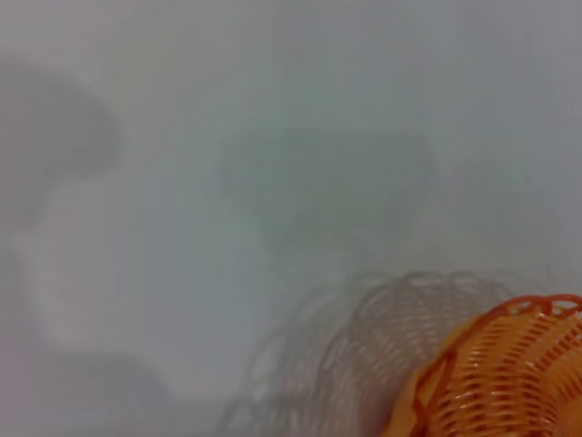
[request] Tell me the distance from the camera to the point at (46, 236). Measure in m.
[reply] 0.168 m
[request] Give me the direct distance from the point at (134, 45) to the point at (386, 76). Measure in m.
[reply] 0.126 m
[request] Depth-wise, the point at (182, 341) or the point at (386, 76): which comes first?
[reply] the point at (182, 341)
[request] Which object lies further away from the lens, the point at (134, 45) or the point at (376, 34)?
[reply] the point at (376, 34)
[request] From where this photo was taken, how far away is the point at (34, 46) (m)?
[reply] 0.176 m
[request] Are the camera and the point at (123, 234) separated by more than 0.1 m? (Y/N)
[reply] Y
